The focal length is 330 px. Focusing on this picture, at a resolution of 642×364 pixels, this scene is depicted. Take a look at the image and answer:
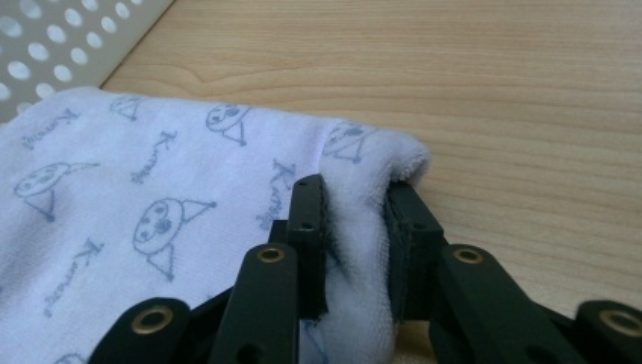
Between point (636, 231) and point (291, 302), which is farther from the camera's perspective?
point (636, 231)

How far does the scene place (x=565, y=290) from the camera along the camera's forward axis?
0.09 meters

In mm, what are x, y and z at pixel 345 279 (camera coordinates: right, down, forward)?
(6, 24, 80)

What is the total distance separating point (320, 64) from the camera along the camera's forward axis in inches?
6.68

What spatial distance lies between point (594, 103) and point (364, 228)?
0.336 feet

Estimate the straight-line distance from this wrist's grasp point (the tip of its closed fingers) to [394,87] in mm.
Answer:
65

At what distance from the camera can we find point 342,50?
0.559 ft

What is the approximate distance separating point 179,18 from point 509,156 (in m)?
0.24

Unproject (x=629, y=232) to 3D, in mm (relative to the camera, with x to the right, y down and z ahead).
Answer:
(89, 15, 95)

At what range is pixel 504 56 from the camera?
13.9 cm

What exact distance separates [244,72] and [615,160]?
16.8 cm

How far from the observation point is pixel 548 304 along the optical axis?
91mm

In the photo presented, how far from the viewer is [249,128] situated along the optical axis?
11.7 centimetres

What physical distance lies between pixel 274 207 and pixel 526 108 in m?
0.10

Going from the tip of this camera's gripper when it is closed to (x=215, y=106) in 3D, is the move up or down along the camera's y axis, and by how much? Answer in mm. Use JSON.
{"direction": "up", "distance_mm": 36}

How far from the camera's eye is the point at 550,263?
0.10 meters

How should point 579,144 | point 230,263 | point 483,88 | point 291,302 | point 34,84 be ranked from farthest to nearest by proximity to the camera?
1. point 34,84
2. point 483,88
3. point 579,144
4. point 230,263
5. point 291,302

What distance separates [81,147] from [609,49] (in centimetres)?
21.7

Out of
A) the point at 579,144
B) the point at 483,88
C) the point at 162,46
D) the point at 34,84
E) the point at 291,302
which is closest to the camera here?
the point at 291,302

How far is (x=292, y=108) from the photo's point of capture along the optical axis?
15.9 centimetres

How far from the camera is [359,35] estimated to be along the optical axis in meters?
0.17

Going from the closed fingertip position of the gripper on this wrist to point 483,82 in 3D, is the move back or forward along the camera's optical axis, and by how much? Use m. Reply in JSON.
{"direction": "forward", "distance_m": 0.023}

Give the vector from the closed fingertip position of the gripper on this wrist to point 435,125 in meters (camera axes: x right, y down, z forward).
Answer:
(0.037, -0.029, 0.019)

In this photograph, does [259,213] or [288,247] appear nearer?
[288,247]

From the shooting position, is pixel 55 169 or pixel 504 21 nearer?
pixel 55 169

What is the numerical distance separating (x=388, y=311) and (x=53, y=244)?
0.11 meters

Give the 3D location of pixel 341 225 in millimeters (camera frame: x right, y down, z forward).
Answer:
(5, 11, 85)
